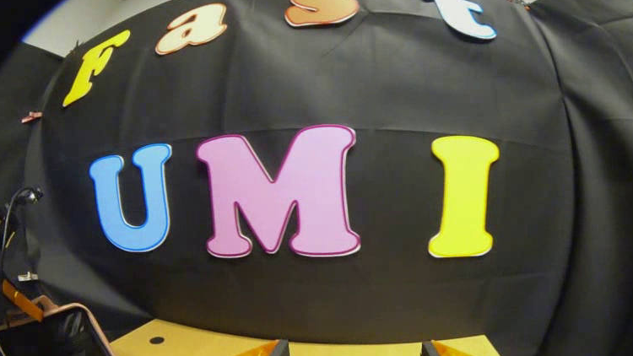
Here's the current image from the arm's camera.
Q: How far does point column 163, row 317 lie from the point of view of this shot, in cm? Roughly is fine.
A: The camera is 68 cm from point column 163, row 317.
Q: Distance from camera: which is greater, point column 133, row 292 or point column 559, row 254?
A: It's point column 133, row 292.
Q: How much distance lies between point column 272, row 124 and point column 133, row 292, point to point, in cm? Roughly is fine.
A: It comes to 75 cm.
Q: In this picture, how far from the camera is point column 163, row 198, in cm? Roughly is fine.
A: Roughly 63 cm from the viewpoint.
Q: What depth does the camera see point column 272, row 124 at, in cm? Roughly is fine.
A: It's roughly 60 cm from the lens.
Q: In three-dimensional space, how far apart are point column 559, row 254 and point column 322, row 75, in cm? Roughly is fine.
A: About 80 cm apart.
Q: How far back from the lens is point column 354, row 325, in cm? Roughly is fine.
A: About 56 cm.
